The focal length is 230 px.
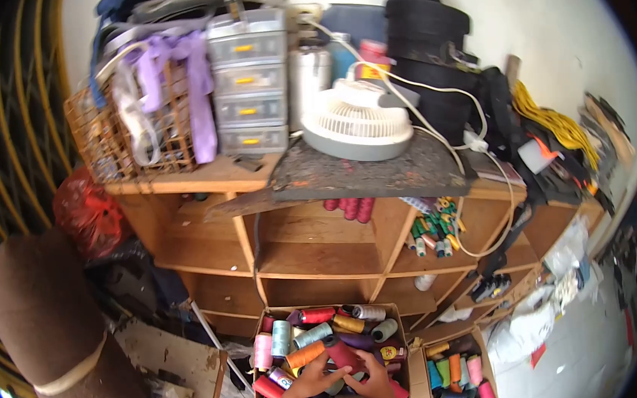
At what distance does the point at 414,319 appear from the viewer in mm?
980

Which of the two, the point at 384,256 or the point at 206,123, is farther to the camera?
the point at 384,256

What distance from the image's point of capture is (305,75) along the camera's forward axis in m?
0.407

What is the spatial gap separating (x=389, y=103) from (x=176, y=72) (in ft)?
1.109

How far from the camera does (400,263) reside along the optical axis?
593mm

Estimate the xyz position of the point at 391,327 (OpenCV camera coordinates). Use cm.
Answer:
(22.9, 38.9, 61.3)

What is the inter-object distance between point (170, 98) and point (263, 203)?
229 millimetres

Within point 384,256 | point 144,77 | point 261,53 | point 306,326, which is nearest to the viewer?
point 144,77

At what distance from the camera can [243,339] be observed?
3.335ft

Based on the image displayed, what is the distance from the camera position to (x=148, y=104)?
25.5 cm

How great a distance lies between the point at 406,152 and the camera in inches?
14.58

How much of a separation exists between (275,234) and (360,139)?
415 millimetres

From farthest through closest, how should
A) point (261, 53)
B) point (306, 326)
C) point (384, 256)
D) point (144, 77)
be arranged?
point (306, 326) → point (384, 256) → point (261, 53) → point (144, 77)

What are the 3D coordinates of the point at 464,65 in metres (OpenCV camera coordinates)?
(0.282, -0.259, 0.330)

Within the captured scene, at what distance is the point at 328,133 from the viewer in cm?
34.3

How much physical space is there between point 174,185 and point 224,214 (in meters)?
0.148

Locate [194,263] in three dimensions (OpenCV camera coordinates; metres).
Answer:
(-0.342, 0.175, 0.564)

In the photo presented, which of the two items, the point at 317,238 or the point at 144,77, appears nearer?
the point at 144,77

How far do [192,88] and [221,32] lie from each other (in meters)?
0.107

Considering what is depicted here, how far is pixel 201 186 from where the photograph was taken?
38.1 centimetres

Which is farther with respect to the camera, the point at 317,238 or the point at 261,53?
the point at 317,238

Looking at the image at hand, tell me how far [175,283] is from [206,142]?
1.732 feet

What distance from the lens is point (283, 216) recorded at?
714 millimetres
